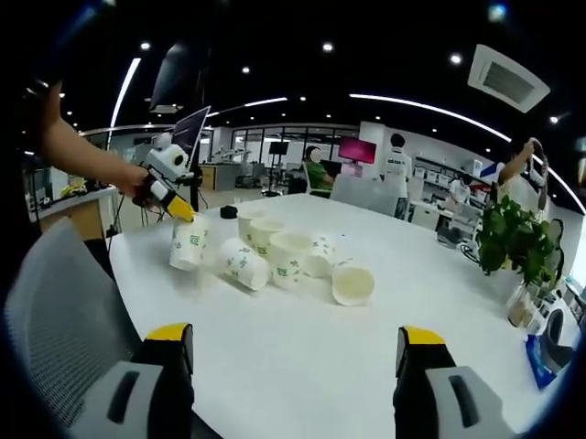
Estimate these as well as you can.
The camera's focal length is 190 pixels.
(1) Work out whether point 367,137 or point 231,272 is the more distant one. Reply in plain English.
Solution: Point 367,137, I'd say.
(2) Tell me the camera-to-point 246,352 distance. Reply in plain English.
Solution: Approximately 20 cm.
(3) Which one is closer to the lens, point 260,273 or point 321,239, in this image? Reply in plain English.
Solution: Point 260,273 is closest.
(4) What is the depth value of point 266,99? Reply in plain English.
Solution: Close to 368 cm.
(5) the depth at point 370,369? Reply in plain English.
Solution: Close to 18 cm.
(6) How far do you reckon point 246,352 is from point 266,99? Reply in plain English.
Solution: Just about 479 cm.
